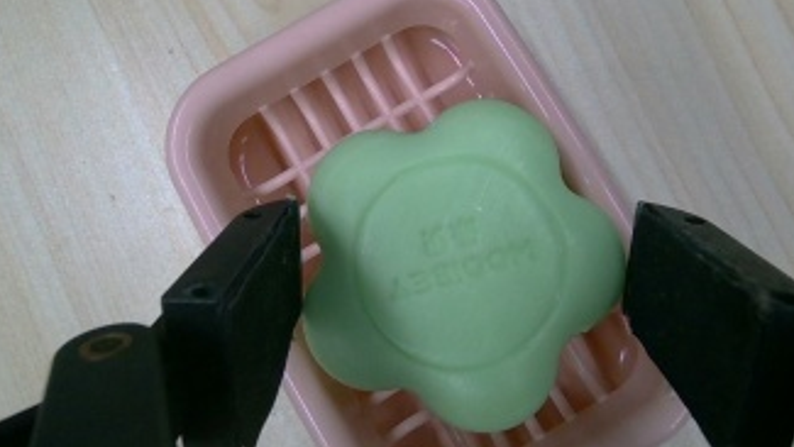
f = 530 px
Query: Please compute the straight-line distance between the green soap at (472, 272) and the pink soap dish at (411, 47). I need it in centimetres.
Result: 5.9cm.
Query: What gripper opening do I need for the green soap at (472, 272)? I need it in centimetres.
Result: 5.2cm.
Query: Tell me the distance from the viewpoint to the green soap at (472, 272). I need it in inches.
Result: 3.7in.
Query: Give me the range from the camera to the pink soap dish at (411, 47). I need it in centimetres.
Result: 12.5cm.
